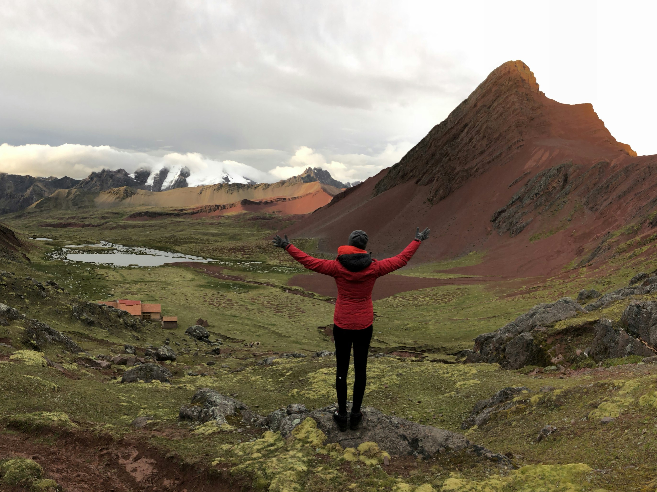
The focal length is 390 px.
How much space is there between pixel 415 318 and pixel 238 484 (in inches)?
1272

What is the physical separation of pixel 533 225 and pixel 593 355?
2658 inches

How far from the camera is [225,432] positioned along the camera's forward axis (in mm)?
8182

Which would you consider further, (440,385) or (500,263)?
(500,263)

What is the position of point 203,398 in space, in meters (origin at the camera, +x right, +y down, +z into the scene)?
(-3.09, 3.81, 9.83)

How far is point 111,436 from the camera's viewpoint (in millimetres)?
7983

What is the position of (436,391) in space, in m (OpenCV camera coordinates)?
(3.44, 4.63, 12.46)

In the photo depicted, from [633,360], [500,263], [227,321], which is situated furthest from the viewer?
[500,263]

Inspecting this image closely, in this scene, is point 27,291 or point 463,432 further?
point 27,291

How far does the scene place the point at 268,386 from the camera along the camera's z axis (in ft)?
45.3

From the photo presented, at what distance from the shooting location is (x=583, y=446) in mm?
6915

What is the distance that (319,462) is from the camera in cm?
669

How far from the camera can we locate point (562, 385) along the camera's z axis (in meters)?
10.3

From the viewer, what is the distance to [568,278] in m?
38.5

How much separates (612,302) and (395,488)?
55.7ft

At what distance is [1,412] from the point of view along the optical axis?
338 inches

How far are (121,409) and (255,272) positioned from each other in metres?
65.1

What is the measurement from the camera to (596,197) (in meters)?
67.0

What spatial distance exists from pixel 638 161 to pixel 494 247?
89.7 feet

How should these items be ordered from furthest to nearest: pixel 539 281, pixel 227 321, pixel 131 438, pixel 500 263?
pixel 500 263, pixel 539 281, pixel 227 321, pixel 131 438

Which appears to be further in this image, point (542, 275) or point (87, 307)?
point (542, 275)

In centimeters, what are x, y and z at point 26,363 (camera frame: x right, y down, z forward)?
(-909, 355, 1198)

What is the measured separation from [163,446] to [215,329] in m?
24.0
